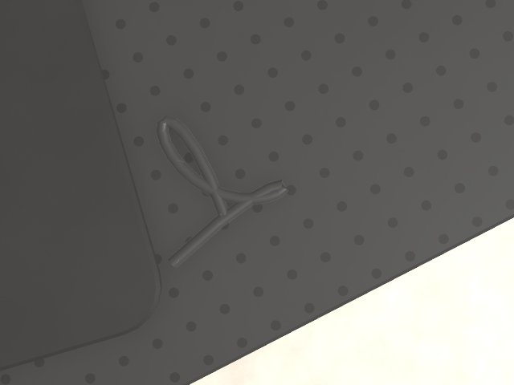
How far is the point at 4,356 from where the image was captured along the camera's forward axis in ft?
1.166

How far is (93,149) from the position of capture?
357 millimetres

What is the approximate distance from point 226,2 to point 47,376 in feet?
0.711

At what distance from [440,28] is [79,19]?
187 millimetres

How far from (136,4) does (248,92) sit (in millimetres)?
75

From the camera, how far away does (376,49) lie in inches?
14.45

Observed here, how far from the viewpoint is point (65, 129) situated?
0.357 m

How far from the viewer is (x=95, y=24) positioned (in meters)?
0.367

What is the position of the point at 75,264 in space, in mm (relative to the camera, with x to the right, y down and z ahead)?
(-92, 36, 356)

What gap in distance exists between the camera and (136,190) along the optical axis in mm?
362

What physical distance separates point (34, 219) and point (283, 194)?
12.7cm

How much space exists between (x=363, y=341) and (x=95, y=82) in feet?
3.038

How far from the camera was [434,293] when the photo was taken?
1190 mm

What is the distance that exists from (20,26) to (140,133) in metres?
0.081

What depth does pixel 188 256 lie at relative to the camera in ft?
1.185

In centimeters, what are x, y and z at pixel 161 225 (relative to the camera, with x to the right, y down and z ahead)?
(-5.0, 1.7, 36.6)

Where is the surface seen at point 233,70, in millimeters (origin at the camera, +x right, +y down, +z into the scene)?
(-12, -64, 367)

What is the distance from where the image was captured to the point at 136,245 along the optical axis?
35.6cm
